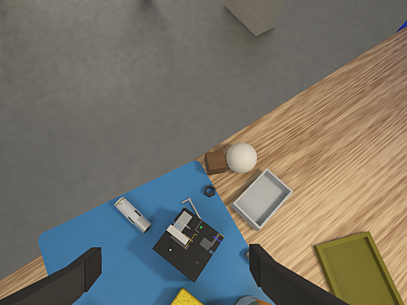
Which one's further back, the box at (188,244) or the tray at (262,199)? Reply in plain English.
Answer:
Between the box at (188,244) and the tray at (262,199), the object deeper in the scene is the tray.
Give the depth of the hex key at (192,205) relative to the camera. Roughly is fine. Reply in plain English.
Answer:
The hex key at (192,205) lies at roughly 46 cm from the camera.
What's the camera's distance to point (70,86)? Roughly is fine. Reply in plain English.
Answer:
Along the camera's viewing axis, point (70,86) is 167 cm out.
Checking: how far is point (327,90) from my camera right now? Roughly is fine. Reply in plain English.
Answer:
The photo places point (327,90) at a depth of 59 cm.
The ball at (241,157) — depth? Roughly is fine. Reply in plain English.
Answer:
Relative to the camera, the ball at (241,157) sits at a depth of 45 cm.
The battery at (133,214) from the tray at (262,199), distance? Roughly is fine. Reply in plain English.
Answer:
Taking depth into account, the battery at (133,214) and the tray at (262,199) are 23 cm apart.
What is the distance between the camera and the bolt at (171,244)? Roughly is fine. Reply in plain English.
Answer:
The range from the camera to the bolt at (171,244) is 38 cm.
